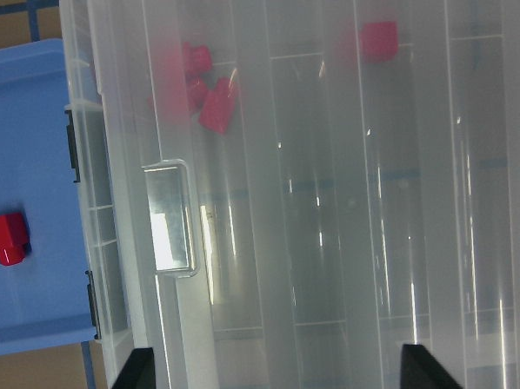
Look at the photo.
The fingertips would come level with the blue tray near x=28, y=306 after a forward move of 31.0 cm.
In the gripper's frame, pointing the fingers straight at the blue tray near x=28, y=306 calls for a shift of 27.3 cm left and 9.3 cm down.
